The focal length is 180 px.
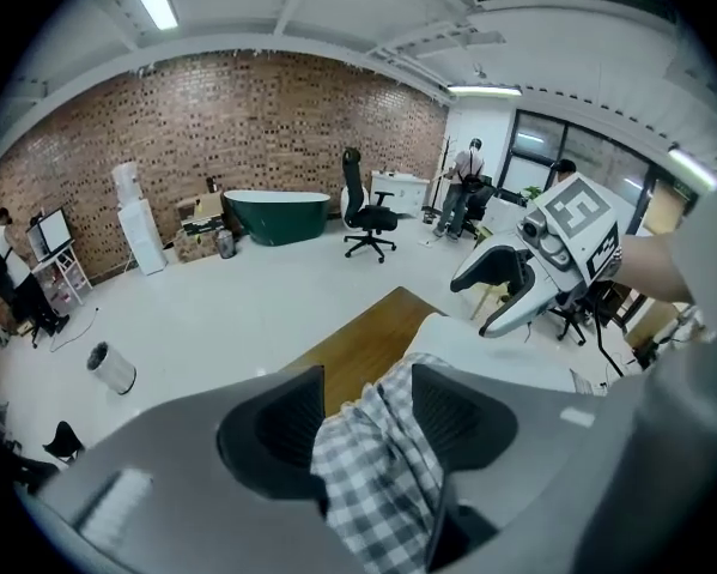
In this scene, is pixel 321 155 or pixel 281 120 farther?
pixel 321 155

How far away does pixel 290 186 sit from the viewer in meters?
2.336

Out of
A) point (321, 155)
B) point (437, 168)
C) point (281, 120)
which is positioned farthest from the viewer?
point (437, 168)

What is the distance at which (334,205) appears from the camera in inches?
114.48

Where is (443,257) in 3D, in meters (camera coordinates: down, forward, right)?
(-0.406, 2.307, 1.154)

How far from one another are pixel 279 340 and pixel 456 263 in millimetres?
2225

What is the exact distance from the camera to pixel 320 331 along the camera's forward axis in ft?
4.096

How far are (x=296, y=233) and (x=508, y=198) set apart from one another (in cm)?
423.0

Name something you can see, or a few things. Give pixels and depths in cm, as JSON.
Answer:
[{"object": "green tub", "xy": [274, 213], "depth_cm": 185.8}]

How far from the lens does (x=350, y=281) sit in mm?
1725

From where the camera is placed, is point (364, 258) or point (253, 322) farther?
point (364, 258)

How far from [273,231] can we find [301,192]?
0.866m

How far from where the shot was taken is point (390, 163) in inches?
120.08

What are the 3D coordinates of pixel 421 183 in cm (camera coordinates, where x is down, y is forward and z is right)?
(-204.6, 317.9, 123.9)

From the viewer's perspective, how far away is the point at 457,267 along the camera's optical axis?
83.72 inches

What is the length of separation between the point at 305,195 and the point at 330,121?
1.200m

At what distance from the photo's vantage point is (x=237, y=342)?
3.637ft

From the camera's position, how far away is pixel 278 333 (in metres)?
1.204
